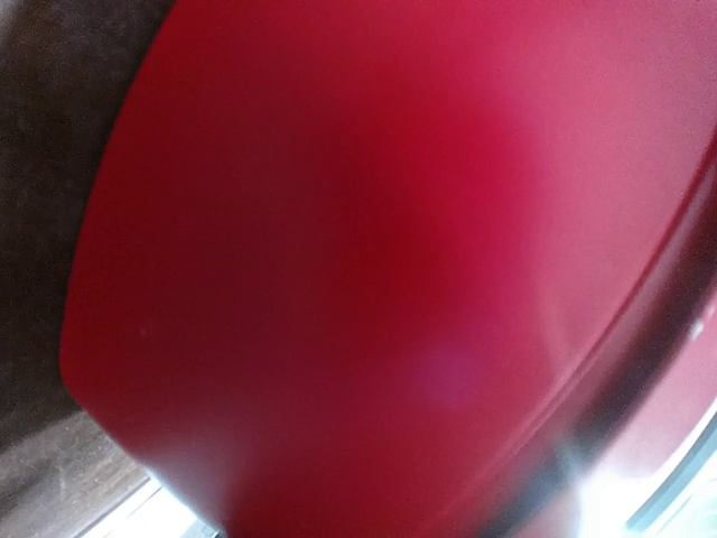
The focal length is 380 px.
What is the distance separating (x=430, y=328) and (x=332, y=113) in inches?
0.81

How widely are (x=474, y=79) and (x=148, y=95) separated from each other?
0.110 feet

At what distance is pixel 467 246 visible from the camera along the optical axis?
3.0cm

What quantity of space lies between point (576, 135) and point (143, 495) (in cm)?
15.7

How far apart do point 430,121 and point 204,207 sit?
0.075 feet

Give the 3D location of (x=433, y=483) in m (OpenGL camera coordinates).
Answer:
(0.007, -0.022, -0.036)

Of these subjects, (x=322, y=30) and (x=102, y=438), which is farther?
(x=102, y=438)

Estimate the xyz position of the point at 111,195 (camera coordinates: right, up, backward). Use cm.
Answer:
(-3.0, 1.0, -3.6)

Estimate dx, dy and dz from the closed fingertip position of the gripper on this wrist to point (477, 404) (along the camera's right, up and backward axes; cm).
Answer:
(0.9, 4.1, 6.0)

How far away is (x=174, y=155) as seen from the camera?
0.03 m

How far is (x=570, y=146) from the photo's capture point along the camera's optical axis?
0.03m

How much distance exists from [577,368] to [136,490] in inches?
5.29

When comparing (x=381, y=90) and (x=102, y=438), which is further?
(x=102, y=438)

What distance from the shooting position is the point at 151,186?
0.04 m

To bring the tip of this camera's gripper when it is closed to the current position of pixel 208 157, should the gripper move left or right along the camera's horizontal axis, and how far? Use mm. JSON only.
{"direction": "left", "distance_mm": 17}

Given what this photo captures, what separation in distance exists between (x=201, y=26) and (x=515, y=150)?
0.03 m

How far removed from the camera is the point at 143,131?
3.4 centimetres

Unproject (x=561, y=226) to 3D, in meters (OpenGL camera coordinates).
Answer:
(0.016, 0.005, -0.029)

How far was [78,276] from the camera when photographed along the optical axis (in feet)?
0.13

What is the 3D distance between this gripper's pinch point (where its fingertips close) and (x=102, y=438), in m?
0.07

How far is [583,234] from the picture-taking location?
0.03 metres

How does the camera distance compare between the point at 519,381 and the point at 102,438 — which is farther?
the point at 102,438

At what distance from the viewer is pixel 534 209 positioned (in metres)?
0.03

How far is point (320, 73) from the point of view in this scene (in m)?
0.03
